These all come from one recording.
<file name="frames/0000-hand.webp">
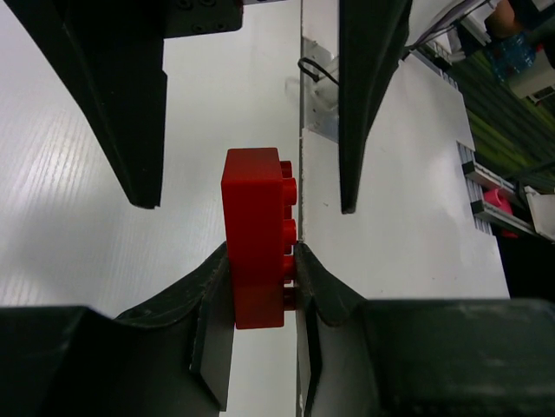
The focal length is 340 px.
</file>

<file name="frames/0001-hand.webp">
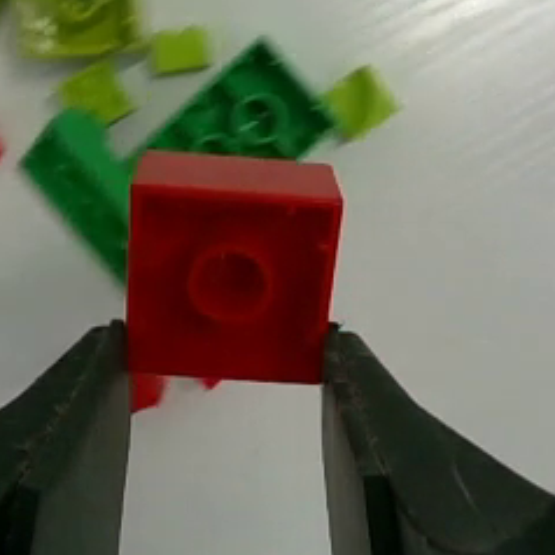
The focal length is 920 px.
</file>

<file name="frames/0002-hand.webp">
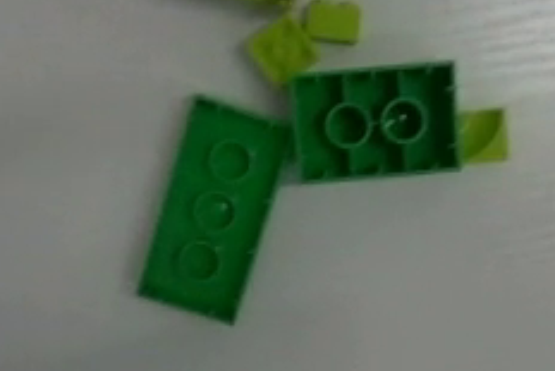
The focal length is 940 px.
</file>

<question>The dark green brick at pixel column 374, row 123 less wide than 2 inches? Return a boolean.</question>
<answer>True</answer>
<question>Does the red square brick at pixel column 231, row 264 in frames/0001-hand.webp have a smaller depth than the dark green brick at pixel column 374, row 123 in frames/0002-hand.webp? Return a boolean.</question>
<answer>True</answer>
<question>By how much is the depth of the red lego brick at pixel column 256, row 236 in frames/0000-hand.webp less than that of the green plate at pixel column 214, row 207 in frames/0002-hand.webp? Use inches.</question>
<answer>6.6</answer>
